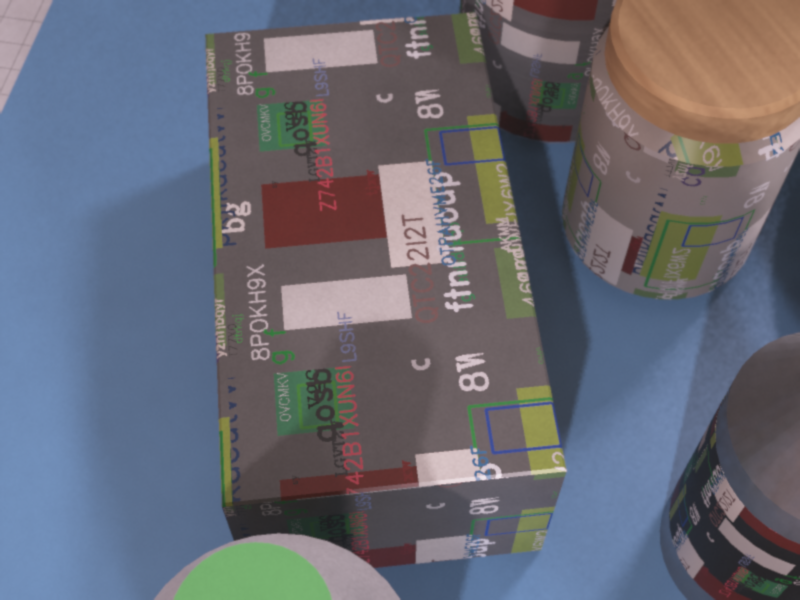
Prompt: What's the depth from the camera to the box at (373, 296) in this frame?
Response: It's 13.1 inches away.

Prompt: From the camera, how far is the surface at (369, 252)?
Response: That's 13.4 inches.

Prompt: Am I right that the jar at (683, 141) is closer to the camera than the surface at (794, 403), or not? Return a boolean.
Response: false

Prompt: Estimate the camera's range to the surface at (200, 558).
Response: 10.2 inches or so.

